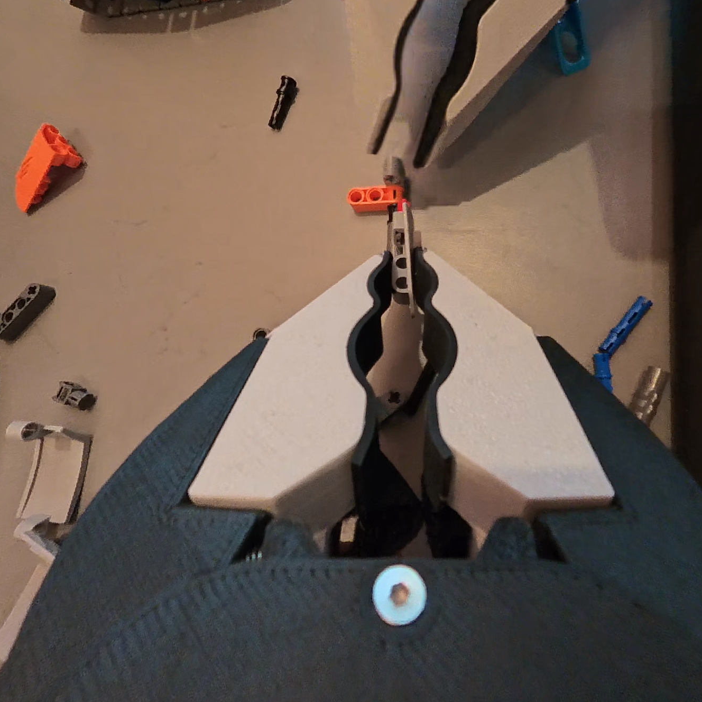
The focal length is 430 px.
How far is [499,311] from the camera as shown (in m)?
0.10

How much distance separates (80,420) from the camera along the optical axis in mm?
204

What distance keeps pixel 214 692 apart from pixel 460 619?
26mm

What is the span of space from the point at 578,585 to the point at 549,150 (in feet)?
0.52

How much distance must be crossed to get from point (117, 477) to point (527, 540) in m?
0.06

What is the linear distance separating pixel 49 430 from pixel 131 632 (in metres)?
0.17

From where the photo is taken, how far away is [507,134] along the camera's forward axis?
159 mm

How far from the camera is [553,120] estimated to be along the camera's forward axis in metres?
0.15

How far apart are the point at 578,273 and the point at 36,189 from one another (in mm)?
252

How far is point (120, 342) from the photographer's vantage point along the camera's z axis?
20.3 centimetres

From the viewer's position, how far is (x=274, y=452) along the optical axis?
74 mm

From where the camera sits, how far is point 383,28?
4.26 inches

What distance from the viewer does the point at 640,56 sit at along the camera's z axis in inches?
5.68

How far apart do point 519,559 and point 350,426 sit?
0.108 ft

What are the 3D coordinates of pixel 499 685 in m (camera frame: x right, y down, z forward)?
(0.015, 0.033, 0.045)

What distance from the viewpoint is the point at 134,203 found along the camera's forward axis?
0.21 m

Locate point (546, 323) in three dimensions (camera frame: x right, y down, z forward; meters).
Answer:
(0.073, -0.011, 0.148)

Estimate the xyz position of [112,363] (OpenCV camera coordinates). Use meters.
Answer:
(-0.101, 0.003, 0.203)
